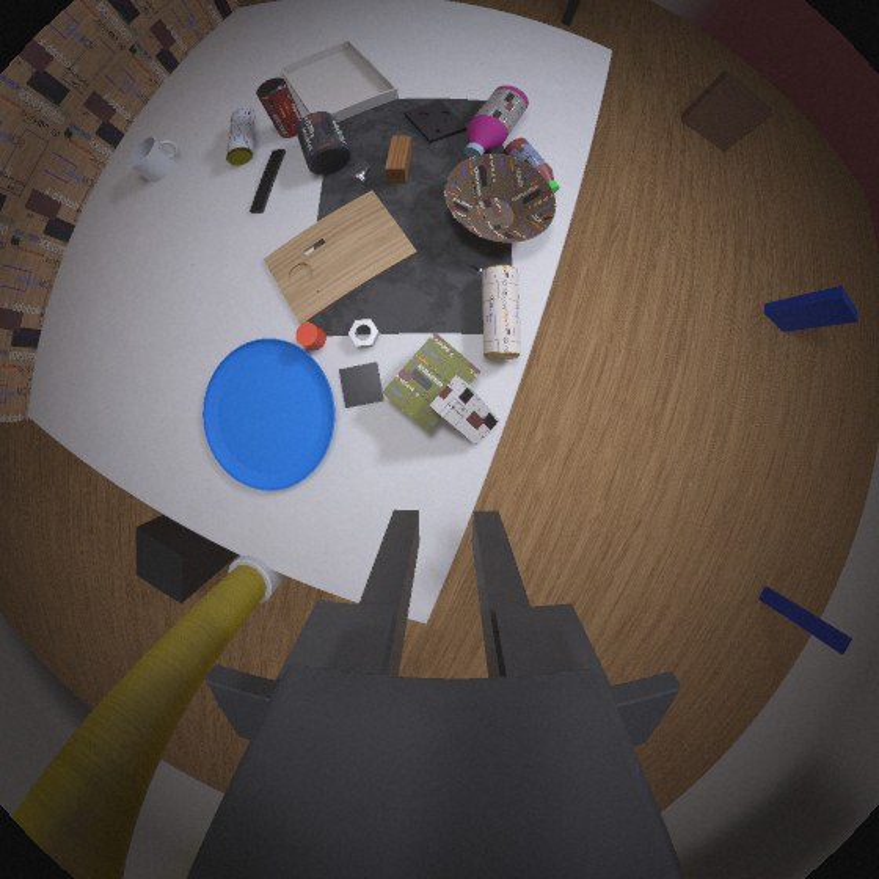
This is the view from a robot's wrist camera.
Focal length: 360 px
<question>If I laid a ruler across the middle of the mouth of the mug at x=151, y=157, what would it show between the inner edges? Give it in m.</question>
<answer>~0.076 m.</answer>
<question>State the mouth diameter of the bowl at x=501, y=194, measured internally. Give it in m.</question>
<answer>~0.163 m.</answer>
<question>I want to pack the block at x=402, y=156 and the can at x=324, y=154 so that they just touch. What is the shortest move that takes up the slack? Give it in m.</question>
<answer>~0.066 m.</answer>
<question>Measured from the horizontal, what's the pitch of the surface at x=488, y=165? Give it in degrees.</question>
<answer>~50 deg.</answer>
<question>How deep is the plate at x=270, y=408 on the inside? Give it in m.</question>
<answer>~0.013 m.</answer>
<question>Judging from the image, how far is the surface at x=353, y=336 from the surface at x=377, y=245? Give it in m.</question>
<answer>~0.152 m.</answer>
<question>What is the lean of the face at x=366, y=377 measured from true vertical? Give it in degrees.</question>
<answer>~90 deg.</answer>
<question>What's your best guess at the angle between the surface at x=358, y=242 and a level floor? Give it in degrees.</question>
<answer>~0 deg.</answer>
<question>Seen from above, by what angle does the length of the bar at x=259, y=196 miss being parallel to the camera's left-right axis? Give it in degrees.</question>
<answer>~82 deg.</answer>
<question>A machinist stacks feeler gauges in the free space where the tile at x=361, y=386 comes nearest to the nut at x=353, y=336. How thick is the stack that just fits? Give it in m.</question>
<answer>~0.023 m.</answer>
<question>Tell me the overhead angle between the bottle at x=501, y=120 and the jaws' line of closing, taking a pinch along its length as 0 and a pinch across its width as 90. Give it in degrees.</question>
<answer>~65 deg.</answer>
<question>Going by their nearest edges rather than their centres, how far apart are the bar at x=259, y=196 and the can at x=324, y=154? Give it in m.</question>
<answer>~0.038 m.</answer>
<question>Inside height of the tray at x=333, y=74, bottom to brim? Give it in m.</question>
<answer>~0.025 m.</answer>
